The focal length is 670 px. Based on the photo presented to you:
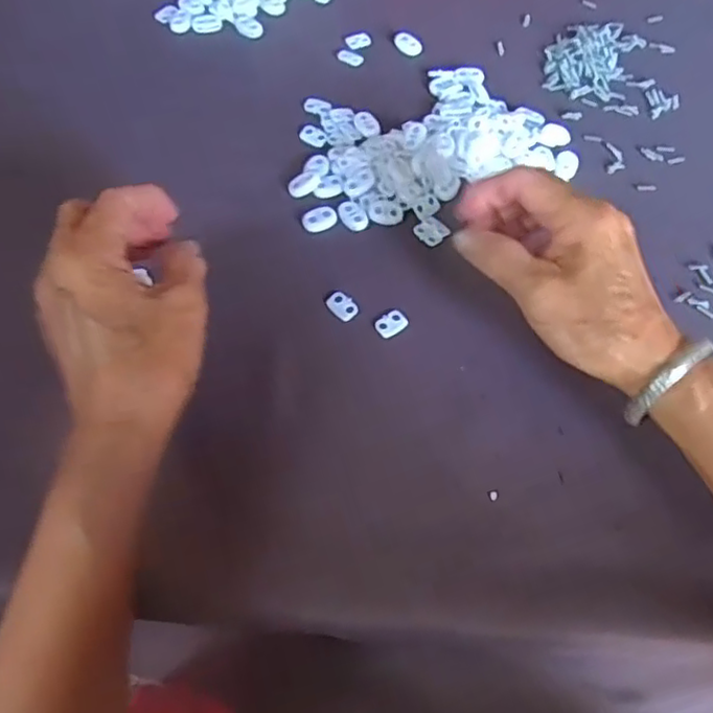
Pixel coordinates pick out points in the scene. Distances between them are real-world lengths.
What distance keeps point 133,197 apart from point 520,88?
1.042 ft

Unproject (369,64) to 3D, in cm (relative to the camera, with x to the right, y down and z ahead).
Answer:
(1.0, -22.3, 51.4)

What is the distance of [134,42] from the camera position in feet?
1.692

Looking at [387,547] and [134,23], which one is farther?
[134,23]

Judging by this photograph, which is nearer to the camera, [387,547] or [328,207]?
[387,547]

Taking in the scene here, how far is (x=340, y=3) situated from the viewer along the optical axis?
55.3cm

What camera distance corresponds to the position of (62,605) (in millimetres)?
259

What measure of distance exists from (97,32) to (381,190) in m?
0.267

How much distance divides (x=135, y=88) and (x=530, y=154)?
292 mm

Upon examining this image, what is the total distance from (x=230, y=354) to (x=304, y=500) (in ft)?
0.306

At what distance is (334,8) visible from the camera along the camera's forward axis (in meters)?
0.549

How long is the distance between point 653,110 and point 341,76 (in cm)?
23.7

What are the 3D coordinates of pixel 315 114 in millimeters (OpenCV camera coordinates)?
(-30, -173, 483)

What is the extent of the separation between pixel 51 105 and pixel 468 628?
44.9 centimetres

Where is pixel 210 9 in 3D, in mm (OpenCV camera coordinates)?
(-114, -272, 529)

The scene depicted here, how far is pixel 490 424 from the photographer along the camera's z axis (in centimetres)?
37.1

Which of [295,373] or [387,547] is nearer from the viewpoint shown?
[387,547]

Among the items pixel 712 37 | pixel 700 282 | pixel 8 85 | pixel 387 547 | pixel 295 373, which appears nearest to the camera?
pixel 387 547

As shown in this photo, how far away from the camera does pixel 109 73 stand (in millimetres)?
504

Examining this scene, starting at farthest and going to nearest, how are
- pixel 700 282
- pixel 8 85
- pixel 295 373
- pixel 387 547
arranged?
pixel 8 85 > pixel 700 282 > pixel 295 373 > pixel 387 547

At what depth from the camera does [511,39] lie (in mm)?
539

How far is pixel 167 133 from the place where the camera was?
481 millimetres

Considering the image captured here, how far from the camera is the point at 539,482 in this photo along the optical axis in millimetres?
357
